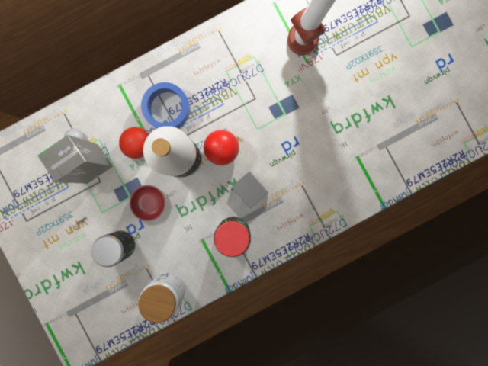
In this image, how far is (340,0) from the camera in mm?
1160

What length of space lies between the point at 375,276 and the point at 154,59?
3.180 ft

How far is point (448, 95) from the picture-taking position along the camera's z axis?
1.16 m

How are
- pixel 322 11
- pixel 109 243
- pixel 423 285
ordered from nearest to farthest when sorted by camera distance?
1. pixel 322 11
2. pixel 109 243
3. pixel 423 285

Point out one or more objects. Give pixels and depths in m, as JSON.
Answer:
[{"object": "box", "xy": [75, 160], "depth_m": 0.956}, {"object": "bowl", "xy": [147, 203], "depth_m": 1.149}]

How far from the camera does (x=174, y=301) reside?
1.00m

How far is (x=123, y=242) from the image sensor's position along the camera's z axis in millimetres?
1053

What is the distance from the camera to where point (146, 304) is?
1002 millimetres

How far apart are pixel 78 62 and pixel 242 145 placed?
0.69 meters

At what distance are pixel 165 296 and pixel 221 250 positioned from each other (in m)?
0.14

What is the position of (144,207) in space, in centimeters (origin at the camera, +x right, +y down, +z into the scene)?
(-22.5, 5.6, 114.9)

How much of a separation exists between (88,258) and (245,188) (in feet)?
1.28

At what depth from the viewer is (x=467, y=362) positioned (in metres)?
0.87

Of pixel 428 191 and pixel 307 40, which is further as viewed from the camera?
pixel 428 191

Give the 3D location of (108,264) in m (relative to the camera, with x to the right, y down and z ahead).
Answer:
(-0.274, 0.164, 1.030)

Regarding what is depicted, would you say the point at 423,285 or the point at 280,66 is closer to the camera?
the point at 280,66

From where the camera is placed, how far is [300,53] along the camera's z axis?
1142 millimetres

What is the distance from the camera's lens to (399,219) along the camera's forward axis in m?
1.97
